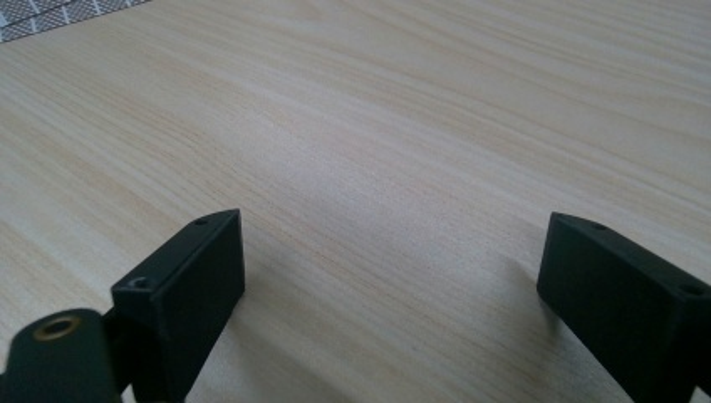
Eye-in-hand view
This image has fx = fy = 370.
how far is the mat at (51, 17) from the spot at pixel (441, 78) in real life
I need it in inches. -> 6.7 inches
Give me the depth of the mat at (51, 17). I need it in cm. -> 15.8 centimeters
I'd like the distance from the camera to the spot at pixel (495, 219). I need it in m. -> 0.113 meters
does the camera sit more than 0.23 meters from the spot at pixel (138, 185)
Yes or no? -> no
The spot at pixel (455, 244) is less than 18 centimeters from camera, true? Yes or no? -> yes
